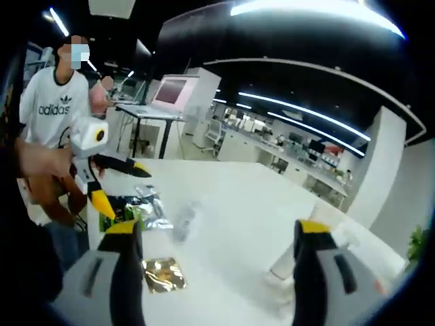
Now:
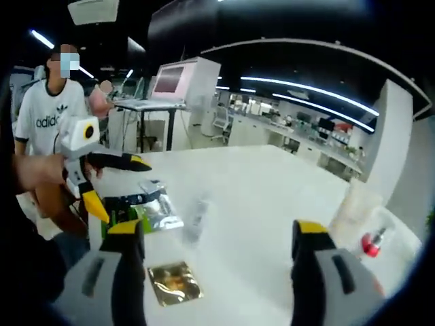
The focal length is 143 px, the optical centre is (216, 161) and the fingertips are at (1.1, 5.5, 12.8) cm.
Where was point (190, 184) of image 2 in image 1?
[181, 192]
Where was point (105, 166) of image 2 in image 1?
[108, 167]
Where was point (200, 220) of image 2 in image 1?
[188, 224]
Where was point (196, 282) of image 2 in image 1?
[182, 275]
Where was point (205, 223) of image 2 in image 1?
[192, 227]
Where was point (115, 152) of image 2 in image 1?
[120, 156]
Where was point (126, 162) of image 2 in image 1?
[128, 167]
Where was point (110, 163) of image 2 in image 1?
[113, 165]
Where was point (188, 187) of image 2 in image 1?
[179, 195]
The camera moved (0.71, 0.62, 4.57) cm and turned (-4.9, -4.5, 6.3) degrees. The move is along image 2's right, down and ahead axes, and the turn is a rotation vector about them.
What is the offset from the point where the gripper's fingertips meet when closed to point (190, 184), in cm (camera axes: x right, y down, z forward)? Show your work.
Match in image 1: (181, 192)
Lens distortion: small
Without the rotation = (181, 192) rotated by (4.9, 4.5, -6.3) degrees = (196, 182)
Parallax in x = 196 - 190 = 6 px, too small to triangulate
Estimated depth ≈ 37.5 cm
Right of the camera ≈ -7.0 cm
Down from the camera ≈ 6.3 cm
From the fingertips = (right, down, depth) - fingertips = (-7.0, 6.3, 37.5) - (1.1, 5.5, 12.8) = (-8.1, 0.8, 24.7) cm
Would the fingertips close on that exact spot? no
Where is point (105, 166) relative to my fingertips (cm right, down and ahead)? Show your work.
Match in image 1: (108, 167)
Lens distortion: too large to triangulate
Estimated depth ≈ 21.8 cm
Right of the camera ≈ -22.0 cm
Down from the camera ≈ 1.0 cm
From the fingertips = (right, down, depth) - fingertips = (-22.0, 1.0, 21.8) - (1.1, 5.5, 12.8) = (-23.1, -4.5, 9.0) cm
Would the fingertips close on that exact spot? no
